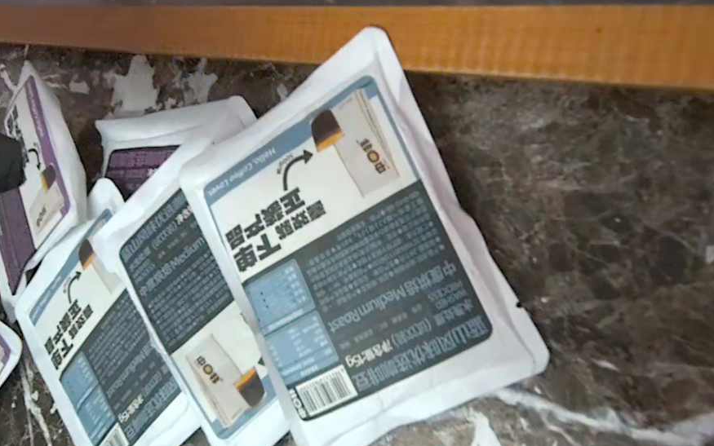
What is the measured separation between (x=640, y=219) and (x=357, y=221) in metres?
0.090

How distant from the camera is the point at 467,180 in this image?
0.654 ft

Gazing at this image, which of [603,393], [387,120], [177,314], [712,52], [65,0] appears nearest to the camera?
[712,52]

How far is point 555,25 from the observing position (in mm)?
165

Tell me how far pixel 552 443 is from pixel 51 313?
24.4 centimetres

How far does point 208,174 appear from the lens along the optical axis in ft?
0.714

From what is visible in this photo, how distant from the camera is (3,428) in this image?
321 millimetres

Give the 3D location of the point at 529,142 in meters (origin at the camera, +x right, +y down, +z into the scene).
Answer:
(0.059, -0.026, 0.190)

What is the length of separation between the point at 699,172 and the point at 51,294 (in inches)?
11.37

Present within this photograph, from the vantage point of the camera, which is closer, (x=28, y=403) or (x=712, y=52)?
(x=712, y=52)

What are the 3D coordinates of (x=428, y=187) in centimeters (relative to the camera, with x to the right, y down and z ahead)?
(2.4, -1.1, 18.6)

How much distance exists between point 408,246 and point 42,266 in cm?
21.2

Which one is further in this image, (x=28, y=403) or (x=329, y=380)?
(x=28, y=403)

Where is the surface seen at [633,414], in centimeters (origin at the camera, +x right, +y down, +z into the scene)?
(8.2, 5.3, 16.5)

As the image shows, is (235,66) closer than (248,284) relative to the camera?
No

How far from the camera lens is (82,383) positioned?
265 mm

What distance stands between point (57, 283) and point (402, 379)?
0.637 feet

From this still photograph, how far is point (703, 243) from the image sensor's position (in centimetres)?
16.2

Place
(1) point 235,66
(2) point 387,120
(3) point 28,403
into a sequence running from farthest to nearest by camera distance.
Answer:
(3) point 28,403 > (1) point 235,66 > (2) point 387,120

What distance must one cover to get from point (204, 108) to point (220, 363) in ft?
0.362

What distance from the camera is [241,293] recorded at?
211mm

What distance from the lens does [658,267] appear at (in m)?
0.167

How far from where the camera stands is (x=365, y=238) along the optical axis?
0.192 m
